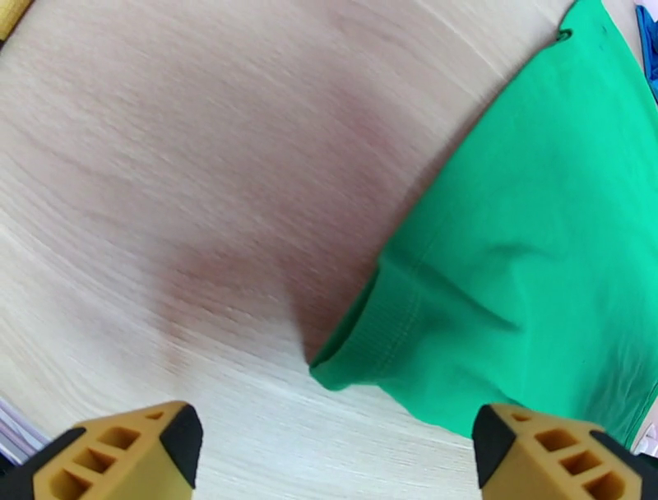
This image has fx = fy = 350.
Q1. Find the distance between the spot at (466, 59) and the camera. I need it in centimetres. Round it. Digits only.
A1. 13

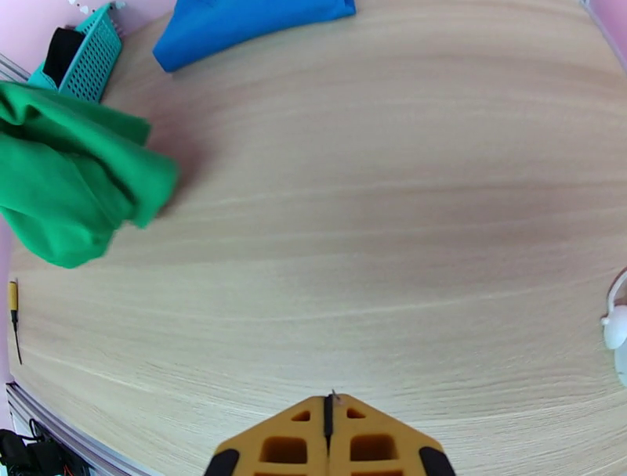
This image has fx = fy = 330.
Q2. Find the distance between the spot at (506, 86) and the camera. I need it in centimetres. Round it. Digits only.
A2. 25

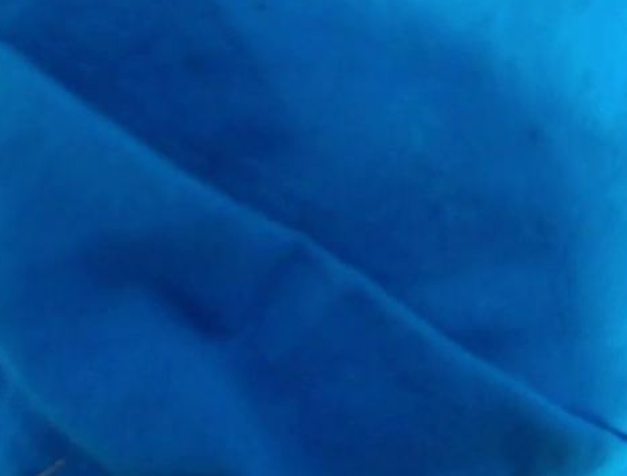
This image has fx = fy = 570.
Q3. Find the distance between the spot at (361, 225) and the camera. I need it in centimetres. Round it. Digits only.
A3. 7

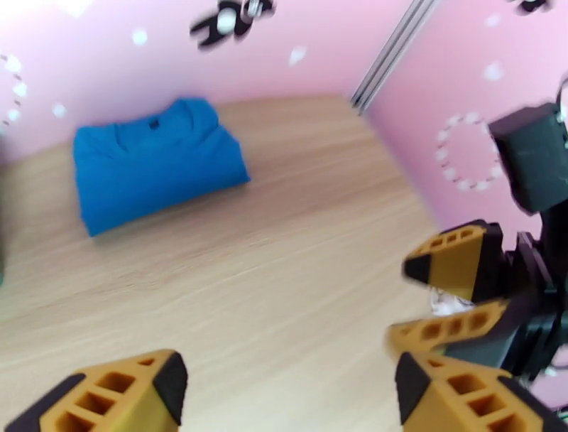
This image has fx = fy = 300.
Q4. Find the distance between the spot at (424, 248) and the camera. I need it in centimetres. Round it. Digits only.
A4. 19

